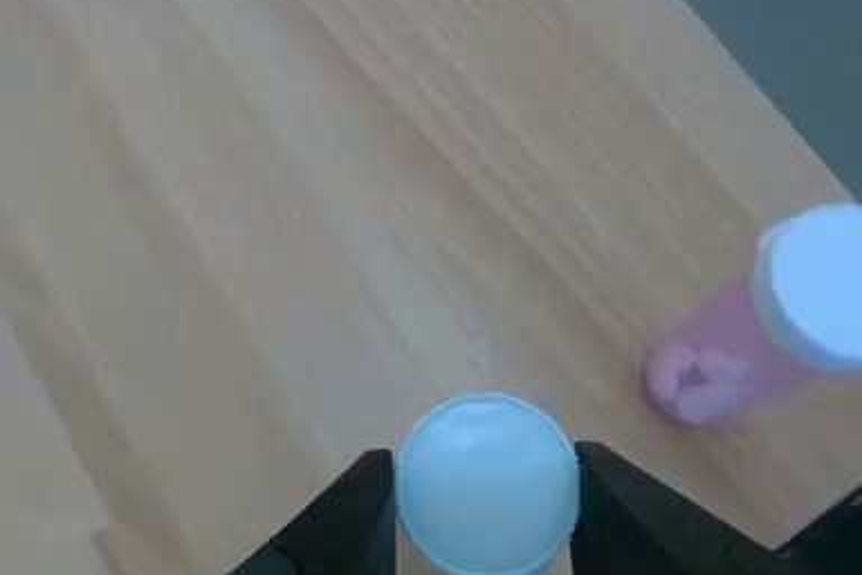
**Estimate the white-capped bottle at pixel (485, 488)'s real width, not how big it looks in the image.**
26 millimeters.

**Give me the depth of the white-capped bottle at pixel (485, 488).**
99 millimeters.

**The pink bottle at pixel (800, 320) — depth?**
110 millimeters.

